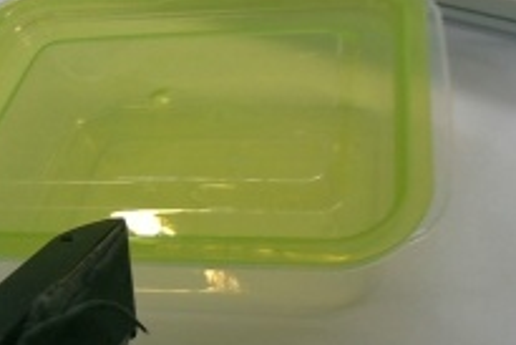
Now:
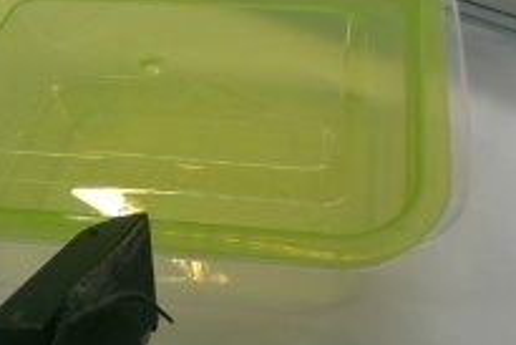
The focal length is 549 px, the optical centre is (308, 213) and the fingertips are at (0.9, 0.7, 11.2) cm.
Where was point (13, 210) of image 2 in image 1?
[43, 234]
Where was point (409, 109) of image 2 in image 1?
[396, 116]
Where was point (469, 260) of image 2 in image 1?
[472, 257]
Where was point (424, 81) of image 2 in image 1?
[409, 90]
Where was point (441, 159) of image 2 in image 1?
[423, 162]
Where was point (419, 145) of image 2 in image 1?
[402, 151]
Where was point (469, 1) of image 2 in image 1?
[464, 8]
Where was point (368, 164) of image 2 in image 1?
[367, 171]
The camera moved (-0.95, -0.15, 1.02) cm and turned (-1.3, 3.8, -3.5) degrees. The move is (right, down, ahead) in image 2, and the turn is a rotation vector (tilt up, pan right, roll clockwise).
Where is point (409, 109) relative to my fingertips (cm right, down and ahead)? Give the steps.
Match in image 1: (396, 116)
Lens distortion: small
Without the rotation = (396, 116) rotated by (1.3, -3.8, 3.5) degrees = (365, 108)
Parallax in x = 365 − 409 = -44 px
Pixels from centre = 365 − 308 = 57 px
Depth = (focal length × move right − pixels from centre × move ahead) / parallax = (549 × (-0.95) − 57 × 1.02) / (-44) = (-521.55 − 58.14) / (-44) = -579.69 / (-44) = 13.2 cm
Right of the camera = (x − centre x) × depth / focal length = (409 − 308) × 13.2 / 549 = 2.4 cm
Down from the camera = (y − centre y) × depth / focal length = (109 − 213) × 13.2 / 549 = -2.5 cm
Offset = (right, down, depth) − fingertips = (2.4, -2.5, 13.2) − (0.9, 0.7, 11.2) = (1.5, -3.2, 2.0) cm
Between the fingers? no
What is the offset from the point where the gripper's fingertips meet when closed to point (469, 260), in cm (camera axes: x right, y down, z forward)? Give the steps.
Match in image 1: (472, 257)
Lens distortion: small
Without the rotation = (472, 257) rotated by (1.3, -3.8, 3.5) degrees = (430, 252)
Parallax in x = 430 − 469 = -39 px
Pixels from centre = 430 − 308 = 122 px
Depth = (focal length × move right − pixels from centre × move ahead) / parallax = (549 × (-0.95) − 122 × 1.02) / (-39) = (-521.55 − 124.44) / (-39) = -645.99 / (-39) = 16.6 cm
Right of the camera = (x − centre x) × depth / focal length = (469 − 308) × 16.6 / 549 = 4.9 cm
Down from the camera = (y − centre y) × depth / focal length = (260 − 213) × 16.6 / 549 = 1.4 cm
Offset = (right, down, depth) − fingertips = (4.9, 1.4, 16.6) − (0.9, 0.7, 11.2) = (4.0, 0.7, 5.4) cm
Between the fingers? no
